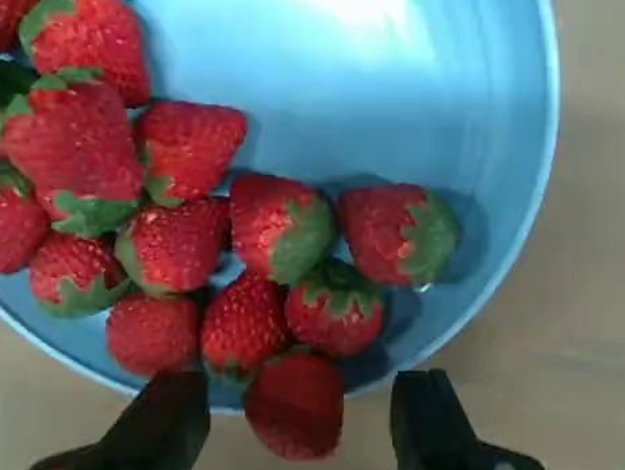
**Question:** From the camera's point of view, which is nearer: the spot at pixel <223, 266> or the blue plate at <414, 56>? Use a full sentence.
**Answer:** Of the two, the spot at pixel <223, 266> and the blue plate at <414, 56>, the one nearest the camera is the blue plate at <414, 56>.

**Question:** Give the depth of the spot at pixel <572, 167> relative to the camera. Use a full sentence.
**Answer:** The spot at pixel <572, 167> has a depth from the camera of 16.5 centimetres.

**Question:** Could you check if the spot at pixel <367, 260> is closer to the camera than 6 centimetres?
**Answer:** No

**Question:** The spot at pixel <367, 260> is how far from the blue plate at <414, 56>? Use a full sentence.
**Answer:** As the crow flies, the blue plate at <414, 56> to the spot at pixel <367, 260> is 6.3 centimetres.

